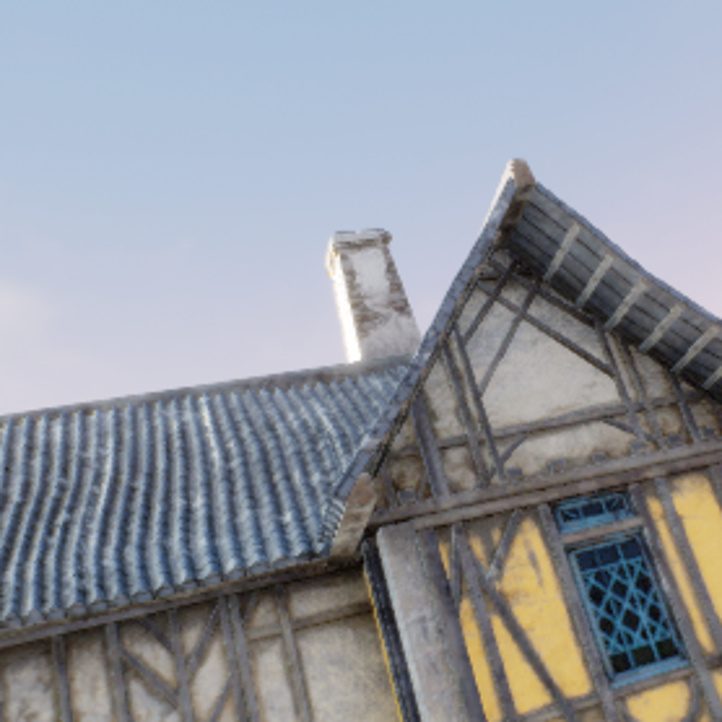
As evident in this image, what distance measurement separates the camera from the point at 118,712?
7.50 meters

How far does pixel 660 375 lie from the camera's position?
8672 mm

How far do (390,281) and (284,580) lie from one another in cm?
571

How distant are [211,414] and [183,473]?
1.25 meters

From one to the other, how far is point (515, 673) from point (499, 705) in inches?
11.9

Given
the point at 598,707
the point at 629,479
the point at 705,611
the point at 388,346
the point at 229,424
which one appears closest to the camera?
the point at 598,707

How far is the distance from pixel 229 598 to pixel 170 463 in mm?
2260

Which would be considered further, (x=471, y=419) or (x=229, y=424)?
(x=229, y=424)

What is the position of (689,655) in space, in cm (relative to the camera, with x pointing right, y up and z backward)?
(310, -279, -733)

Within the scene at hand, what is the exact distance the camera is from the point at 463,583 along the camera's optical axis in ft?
24.4

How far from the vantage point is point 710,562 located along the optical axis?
7782 millimetres

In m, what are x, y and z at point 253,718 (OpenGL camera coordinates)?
(-0.93, -3.24, -7.55)

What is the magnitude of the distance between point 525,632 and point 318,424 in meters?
3.94

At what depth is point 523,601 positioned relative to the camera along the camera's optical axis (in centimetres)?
742

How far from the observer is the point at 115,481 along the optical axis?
9.52m

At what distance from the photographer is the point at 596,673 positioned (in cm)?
713

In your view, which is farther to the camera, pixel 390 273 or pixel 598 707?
pixel 390 273

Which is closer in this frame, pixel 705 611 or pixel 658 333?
pixel 705 611

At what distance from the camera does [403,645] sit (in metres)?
7.41

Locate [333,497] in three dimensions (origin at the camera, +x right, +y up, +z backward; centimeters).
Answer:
(-18, -109, -655)

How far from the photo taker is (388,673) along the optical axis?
786 centimetres

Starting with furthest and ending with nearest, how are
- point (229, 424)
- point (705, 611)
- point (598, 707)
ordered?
point (229, 424) → point (705, 611) → point (598, 707)

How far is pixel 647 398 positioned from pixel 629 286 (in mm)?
1212
